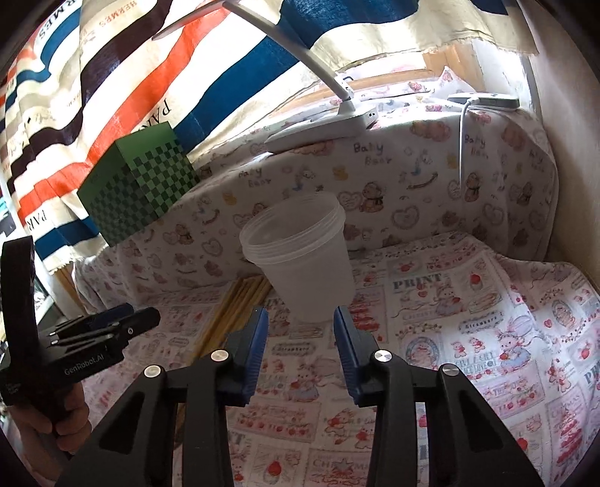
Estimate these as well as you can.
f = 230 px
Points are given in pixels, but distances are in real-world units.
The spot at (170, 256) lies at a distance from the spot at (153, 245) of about 0.034m.
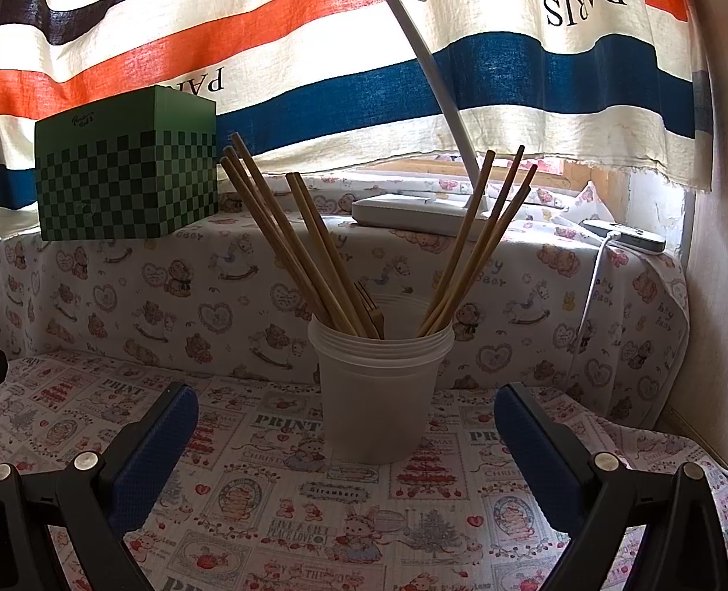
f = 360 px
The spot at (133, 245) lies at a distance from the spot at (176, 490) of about 0.226m.
